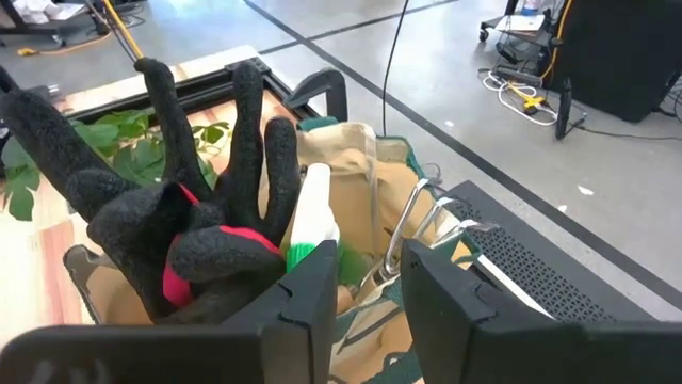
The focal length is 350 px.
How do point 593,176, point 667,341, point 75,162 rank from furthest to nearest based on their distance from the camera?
1. point 593,176
2. point 75,162
3. point 667,341

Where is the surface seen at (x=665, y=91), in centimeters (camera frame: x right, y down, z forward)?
(161.2, -50.6, 168.7)

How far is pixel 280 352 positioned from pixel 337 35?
304.3 centimetres

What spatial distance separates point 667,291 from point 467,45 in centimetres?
200.1

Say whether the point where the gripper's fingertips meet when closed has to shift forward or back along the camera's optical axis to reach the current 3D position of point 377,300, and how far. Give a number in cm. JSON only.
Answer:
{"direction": "forward", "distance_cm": 3.2}

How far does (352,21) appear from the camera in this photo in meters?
2.969

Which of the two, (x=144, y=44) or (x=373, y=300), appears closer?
(x=373, y=300)

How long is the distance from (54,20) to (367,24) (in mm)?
2661

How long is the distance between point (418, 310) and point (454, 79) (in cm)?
237.9

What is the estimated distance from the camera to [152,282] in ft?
0.413

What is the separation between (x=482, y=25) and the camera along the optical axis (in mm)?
2534

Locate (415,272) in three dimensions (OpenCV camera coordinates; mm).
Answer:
(20, 21, 91)

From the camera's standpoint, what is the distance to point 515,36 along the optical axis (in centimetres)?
241.7

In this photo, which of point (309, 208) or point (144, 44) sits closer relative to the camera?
point (309, 208)

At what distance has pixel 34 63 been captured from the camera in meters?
2.722

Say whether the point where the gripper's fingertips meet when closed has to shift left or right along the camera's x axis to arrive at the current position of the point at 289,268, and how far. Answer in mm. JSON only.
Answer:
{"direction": "left", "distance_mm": 28}

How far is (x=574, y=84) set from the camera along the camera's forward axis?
191.8 cm

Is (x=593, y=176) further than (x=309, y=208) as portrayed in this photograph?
Yes

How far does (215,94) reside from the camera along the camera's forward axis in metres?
0.520

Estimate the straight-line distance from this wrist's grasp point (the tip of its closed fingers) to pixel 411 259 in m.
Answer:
0.019

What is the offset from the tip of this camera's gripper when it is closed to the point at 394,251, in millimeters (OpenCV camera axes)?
(22, 14, 91)

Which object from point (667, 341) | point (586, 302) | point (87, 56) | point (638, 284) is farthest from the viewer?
point (87, 56)

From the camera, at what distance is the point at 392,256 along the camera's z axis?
19.6 cm

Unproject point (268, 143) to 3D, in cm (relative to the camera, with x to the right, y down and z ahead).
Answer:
(-3.1, -2.2, 15.3)

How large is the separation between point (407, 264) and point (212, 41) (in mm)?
3192

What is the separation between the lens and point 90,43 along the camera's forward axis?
293.5cm

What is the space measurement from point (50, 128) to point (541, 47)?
2.663 metres
